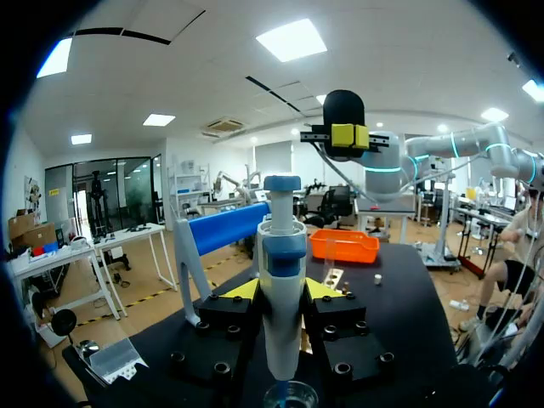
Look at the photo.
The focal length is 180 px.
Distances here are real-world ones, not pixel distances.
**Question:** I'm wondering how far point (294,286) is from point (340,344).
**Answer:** 0.05 meters

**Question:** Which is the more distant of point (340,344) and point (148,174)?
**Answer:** Point (148,174)

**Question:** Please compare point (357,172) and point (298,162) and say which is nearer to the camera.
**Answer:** Point (357,172)

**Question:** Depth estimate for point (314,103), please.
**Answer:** 3.02 meters

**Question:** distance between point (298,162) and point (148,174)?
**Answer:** 5.01 meters

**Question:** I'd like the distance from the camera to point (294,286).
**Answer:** 0.11 meters

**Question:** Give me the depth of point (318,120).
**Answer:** 3.77 meters

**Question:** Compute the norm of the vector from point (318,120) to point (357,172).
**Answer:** 2.10 meters

